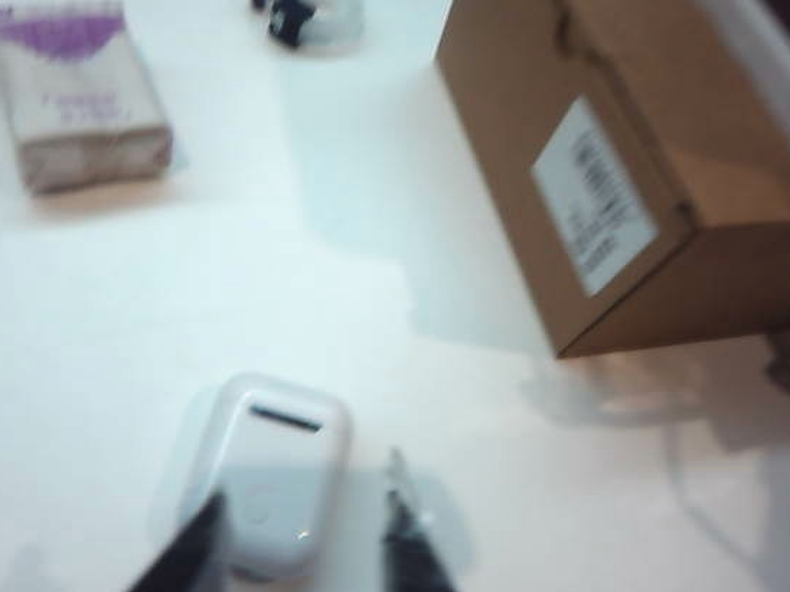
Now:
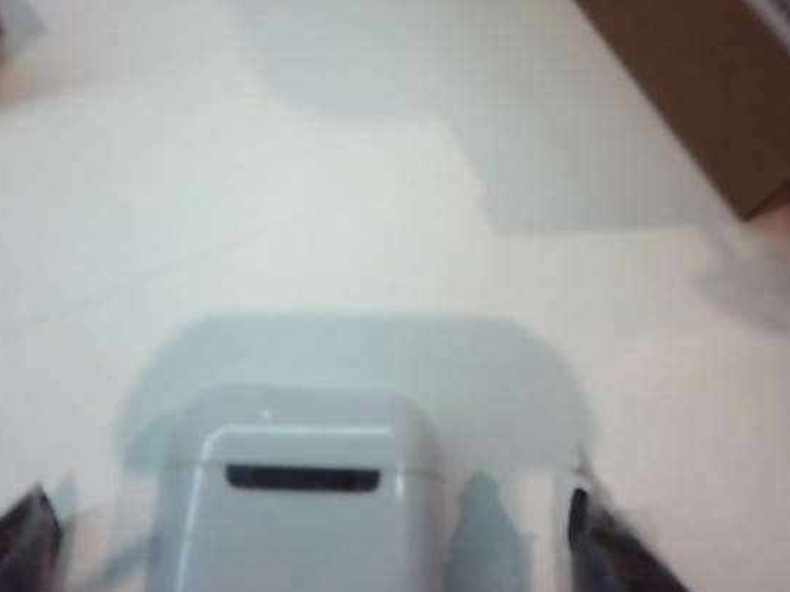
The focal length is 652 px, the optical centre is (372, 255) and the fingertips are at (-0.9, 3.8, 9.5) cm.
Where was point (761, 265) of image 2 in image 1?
[560, 385]
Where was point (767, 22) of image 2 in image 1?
[570, 252]
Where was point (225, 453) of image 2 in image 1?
[252, 400]
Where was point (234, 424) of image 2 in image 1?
[258, 389]
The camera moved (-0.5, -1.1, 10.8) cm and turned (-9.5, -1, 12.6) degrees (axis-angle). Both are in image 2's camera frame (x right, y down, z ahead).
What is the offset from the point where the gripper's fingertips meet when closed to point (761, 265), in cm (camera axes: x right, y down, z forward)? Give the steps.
Match in image 1: (560, 385)
Lens distortion: small
Without the rotation = (560, 385) rotated by (9.5, 1, -12.6) degrees = (582, 232)
Disparity in x = 582 - 761 = -179 px
Pixels from centre = 582 - 372 = 210 px
Depth = (focal length * move right - pixels from centre * move ahead) / disparity = (652 * (-0.5) - 210 * 10.8) / (-179) = (-326 - 2268) / (-179) = -2594 / (-179) = 14.5 cm
Right of the camera = (x - centre x) * depth / focal length = (761 - 372) * 14.5 / 652 = 8.7 cm
Down from the camera = (y - centre y) * depth / focal length = (265 - 255) * 14.5 / 652 = 0.2 cm
Offset = (right, down, depth) - fingertips = (8.7, 0.2, 14.5) - (-0.9, 3.8, 9.5) = (9.6, -3.6, 5.0) cm
Between the fingers? no
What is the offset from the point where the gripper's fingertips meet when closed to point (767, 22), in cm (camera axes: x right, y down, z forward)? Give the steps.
Match in image 1: (570, 252)
Lens distortion: small
Without the rotation = (570, 252) rotated by (9.5, 1, -12.6) degrees = (569, 97)
Disparity in x = 569 - 767 = -198 px
Pixels from centre = 569 - 372 = 197 px
Depth = (focal length * move right - pixels from centre * move ahead) / disparity = (652 * (-0.5) - 197 * 10.8) / (-198) = (-326 - 2127.6) / (-198) = -2453.6 / (-198) = 12.4 cm
Right of the camera = (x - centre x) * depth / focal length = (767 - 372) * 12.4 / 652 = 7.5 cm
Down from the camera = (y - centre y) * depth / focal length = (22 - 255) * 12.4 / 652 = -4.4 cm
Offset = (right, down, depth) - fingertips = (7.5, -4.4, 12.4) - (-0.9, 3.8, 9.5) = (8.4, -8.2, 2.9) cm
Between the fingers? no
